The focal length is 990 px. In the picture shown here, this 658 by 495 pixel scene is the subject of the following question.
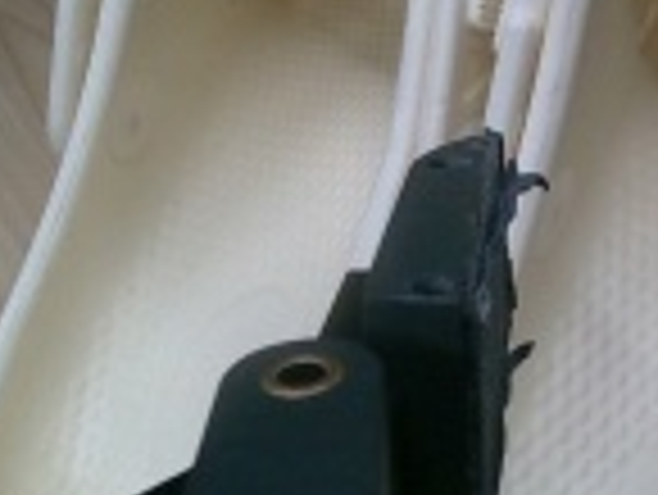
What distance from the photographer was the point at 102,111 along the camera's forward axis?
20.6cm

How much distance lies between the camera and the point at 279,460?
0.212ft

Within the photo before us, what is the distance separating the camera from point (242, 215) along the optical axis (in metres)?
0.231

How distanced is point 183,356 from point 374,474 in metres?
0.164

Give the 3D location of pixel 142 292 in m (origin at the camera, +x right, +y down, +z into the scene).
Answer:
(-0.037, 0.009, 0.223)

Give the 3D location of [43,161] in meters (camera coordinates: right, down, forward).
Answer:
(-0.077, -0.025, 0.301)

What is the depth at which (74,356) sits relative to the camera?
218 mm

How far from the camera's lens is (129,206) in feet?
0.716

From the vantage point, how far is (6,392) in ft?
0.691

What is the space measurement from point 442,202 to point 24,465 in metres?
0.150

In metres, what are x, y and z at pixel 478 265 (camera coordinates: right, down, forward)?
(0.012, 0.002, 0.079)

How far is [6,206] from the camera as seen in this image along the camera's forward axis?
298 mm

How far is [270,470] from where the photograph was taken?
64 mm

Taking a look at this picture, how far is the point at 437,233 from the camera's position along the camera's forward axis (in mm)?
83
